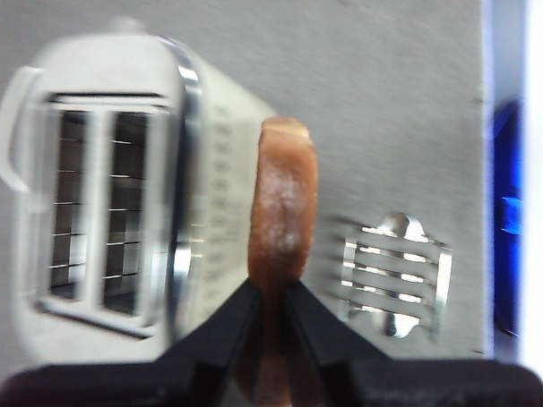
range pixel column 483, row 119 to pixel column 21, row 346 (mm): 634
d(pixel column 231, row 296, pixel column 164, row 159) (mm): 178
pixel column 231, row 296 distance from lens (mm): 110
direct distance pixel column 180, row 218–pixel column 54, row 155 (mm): 127
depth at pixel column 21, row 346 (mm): 566
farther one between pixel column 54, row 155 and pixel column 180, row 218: pixel column 54, row 155
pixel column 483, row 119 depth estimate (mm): 365
